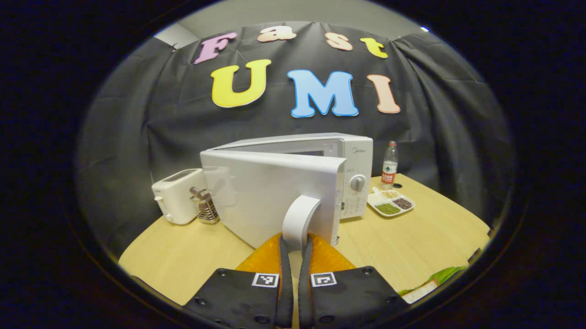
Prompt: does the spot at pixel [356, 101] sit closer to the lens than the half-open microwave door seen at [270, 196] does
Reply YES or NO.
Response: NO

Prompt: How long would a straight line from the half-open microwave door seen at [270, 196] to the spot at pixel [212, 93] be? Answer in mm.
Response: 725 mm

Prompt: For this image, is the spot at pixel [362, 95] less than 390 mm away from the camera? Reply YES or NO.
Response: NO

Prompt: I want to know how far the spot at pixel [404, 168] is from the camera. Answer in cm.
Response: 72.9 cm

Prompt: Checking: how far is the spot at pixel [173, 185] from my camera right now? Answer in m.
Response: 0.353 m

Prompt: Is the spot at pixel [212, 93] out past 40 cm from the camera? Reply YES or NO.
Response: YES

